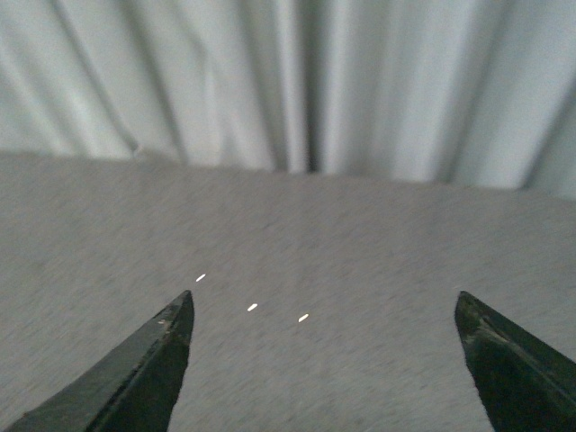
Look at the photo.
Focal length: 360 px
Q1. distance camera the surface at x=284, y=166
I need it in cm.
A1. 59.1 cm.

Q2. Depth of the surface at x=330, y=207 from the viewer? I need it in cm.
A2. 50.6 cm.

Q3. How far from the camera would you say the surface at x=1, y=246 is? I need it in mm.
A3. 464 mm.

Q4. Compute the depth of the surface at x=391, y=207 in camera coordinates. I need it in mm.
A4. 504 mm.

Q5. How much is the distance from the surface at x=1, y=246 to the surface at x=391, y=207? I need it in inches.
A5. 20.6 in.

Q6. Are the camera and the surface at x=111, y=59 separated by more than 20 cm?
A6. Yes.

